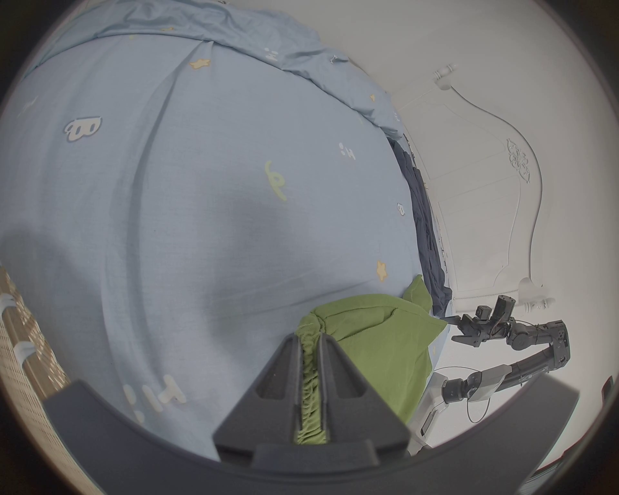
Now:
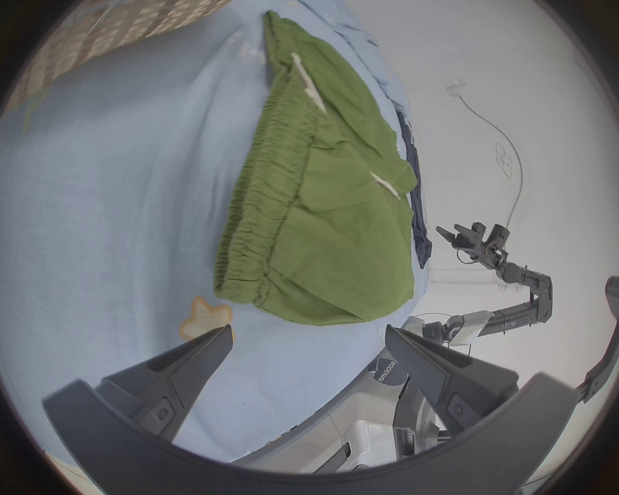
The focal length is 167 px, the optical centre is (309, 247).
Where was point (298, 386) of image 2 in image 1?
out of view
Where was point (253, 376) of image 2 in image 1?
out of view
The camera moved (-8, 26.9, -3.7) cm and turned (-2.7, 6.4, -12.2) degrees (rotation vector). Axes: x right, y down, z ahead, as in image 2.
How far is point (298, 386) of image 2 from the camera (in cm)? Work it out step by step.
In image 1: out of view, so can't triangulate
Estimated depth ~ 13.3 cm
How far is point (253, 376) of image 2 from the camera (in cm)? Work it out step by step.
In image 1: out of view, so can't triangulate
Estimated depth ~ 10.4 cm
